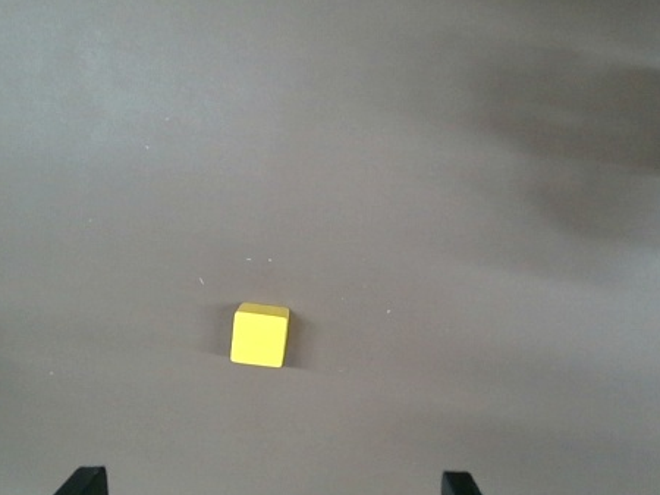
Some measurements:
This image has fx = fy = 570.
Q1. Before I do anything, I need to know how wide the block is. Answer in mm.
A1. About 53 millimetres.

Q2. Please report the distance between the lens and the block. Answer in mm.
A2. About 541 millimetres.

